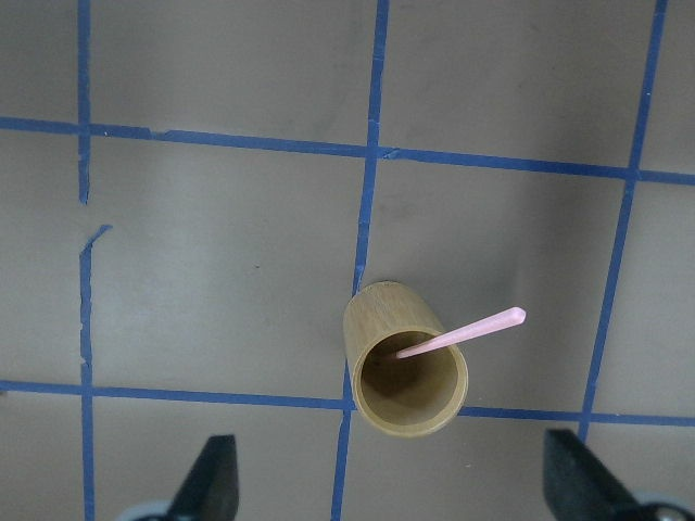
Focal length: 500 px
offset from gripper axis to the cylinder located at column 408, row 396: 1 inch to the right; 3 inches down
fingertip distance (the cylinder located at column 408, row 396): 10 inches
